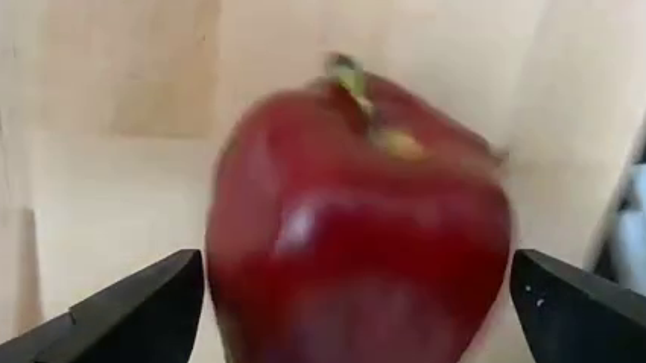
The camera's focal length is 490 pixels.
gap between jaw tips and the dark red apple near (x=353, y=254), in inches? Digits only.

1.0

